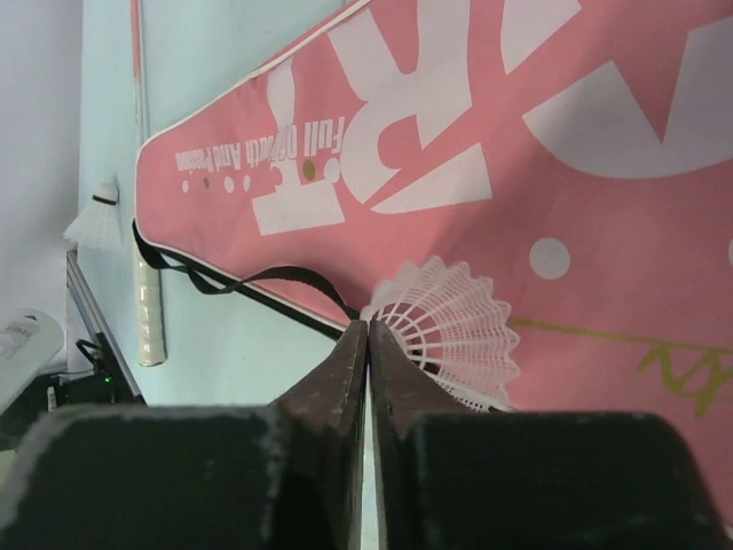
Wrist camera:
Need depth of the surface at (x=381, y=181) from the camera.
21.5 centimetres

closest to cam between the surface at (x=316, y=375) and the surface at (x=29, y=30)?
the surface at (x=316, y=375)

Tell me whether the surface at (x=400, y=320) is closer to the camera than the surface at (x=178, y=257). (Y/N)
Y

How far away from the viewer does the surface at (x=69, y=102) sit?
67.8 centimetres

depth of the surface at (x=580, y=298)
16.0 centimetres

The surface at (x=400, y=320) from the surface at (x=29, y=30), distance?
72.0 centimetres

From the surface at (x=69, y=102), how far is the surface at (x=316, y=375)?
79.1 centimetres

